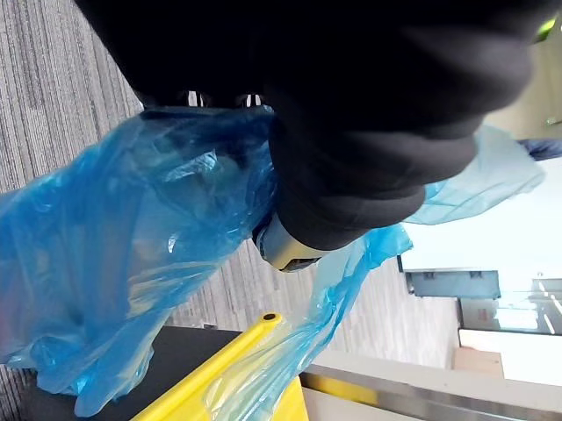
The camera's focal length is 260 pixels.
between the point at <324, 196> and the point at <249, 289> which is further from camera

point at <249, 289>

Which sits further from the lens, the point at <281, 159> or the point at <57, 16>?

point at <57, 16>

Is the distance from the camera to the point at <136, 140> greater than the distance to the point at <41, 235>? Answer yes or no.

no

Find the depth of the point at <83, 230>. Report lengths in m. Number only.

0.11

